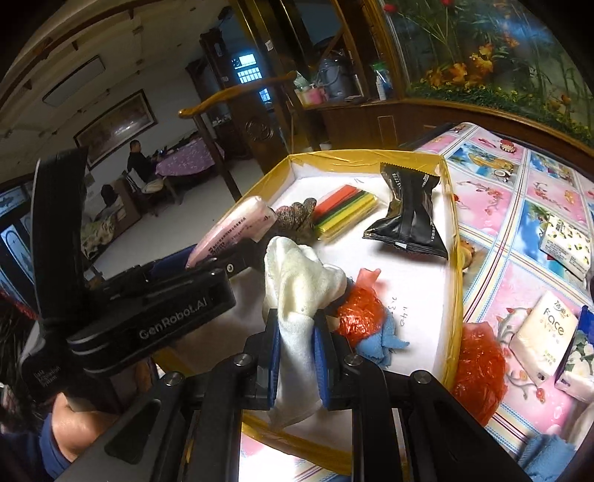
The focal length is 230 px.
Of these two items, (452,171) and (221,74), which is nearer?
(452,171)

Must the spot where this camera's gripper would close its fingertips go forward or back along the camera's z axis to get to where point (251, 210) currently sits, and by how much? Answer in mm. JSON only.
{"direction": "forward", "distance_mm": 28}

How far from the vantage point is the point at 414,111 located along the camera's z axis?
100.8 centimetres

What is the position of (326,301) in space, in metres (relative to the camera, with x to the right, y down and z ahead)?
(0.019, 0.025, 0.126)

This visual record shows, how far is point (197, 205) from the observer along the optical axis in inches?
110.26

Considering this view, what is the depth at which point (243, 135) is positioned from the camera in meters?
0.718

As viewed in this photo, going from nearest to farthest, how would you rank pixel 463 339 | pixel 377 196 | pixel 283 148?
pixel 463 339 → pixel 377 196 → pixel 283 148

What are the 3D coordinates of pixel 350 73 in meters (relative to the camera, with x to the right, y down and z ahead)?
(0.407, -1.304, 1.205)

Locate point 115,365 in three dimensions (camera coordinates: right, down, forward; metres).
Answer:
(-0.072, 0.045, 0.064)

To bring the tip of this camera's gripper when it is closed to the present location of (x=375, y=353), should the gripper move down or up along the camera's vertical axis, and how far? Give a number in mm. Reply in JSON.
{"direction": "down", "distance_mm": 22}

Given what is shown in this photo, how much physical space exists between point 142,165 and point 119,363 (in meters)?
3.891

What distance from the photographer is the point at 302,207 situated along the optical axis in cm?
20.3

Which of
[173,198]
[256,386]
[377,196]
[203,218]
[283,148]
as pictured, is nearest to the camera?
[256,386]

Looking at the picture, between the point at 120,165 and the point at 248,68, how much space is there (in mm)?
3075

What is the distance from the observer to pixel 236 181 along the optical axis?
2934 millimetres

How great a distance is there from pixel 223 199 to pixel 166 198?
4.780ft

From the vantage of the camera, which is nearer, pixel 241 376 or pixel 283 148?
pixel 241 376

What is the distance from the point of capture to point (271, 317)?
0.111 m

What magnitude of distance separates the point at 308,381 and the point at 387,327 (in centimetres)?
6.1

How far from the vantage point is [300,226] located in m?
0.205

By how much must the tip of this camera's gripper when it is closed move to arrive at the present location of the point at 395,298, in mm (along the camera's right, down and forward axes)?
(79, -4, 34)

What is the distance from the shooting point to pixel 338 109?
1.302m

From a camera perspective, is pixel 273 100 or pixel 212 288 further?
pixel 273 100

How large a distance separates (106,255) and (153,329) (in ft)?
13.999

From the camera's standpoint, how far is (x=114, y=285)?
0.403ft

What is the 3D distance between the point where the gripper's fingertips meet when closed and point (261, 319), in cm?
6.8

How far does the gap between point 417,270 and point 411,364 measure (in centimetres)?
8.2
